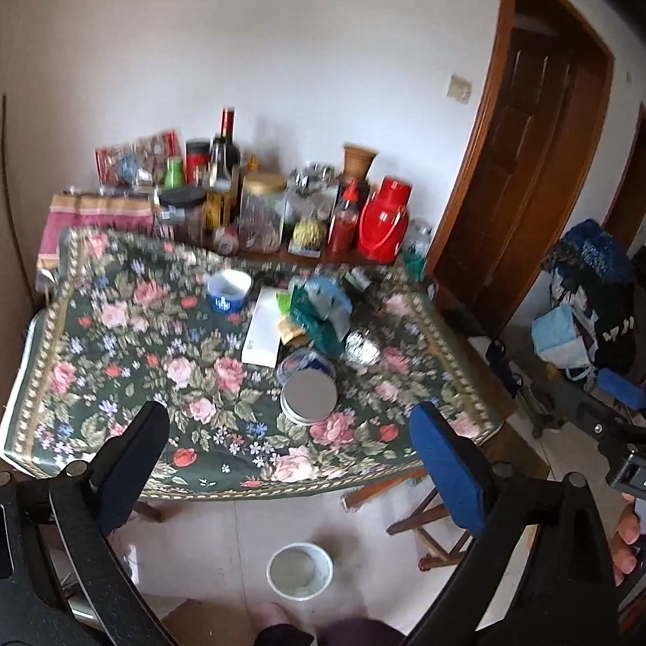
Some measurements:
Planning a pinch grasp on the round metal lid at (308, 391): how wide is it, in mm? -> 69 mm
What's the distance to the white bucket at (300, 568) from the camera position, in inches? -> 28.9 in
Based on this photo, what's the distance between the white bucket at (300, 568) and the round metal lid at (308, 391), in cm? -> 78.1 cm
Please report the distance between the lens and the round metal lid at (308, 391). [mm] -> 380 mm
